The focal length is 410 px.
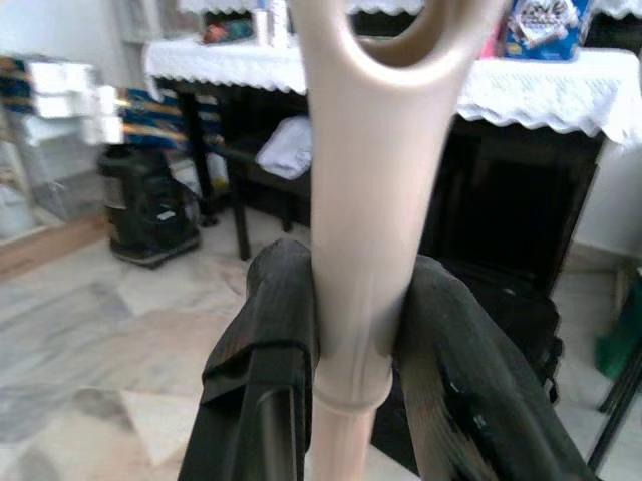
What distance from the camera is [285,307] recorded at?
0.07 metres

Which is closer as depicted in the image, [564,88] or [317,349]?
[317,349]

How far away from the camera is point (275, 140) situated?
3.788 feet

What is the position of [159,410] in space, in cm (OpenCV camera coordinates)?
(-39.2, 40.8, 98.5)

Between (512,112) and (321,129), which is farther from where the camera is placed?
(512,112)

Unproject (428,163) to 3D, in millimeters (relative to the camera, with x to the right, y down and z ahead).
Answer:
(17, -12, 66)

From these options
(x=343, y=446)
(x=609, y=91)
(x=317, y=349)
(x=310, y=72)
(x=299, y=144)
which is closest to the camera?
(x=310, y=72)

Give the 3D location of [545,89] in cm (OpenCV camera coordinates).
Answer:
(42.8, -29.1, 78.6)

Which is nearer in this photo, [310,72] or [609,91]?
[310,72]

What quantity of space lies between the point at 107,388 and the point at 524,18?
1278 mm

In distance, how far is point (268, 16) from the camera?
1174mm

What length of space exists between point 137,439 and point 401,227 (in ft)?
3.46

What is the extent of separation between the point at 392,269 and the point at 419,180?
0.02 m

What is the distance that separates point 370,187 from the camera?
0.217ft

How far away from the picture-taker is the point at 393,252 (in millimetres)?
73

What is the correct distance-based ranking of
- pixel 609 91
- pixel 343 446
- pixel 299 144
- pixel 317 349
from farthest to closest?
pixel 299 144 > pixel 609 91 > pixel 343 446 > pixel 317 349

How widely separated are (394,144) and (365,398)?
0.217 feet

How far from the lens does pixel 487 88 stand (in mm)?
841

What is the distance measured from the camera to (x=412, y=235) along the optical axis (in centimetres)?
7.4

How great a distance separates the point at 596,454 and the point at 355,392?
0.80 metres

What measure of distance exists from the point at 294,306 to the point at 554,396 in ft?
3.38

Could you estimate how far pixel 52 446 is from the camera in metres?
0.91

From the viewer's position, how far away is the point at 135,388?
1.04 meters
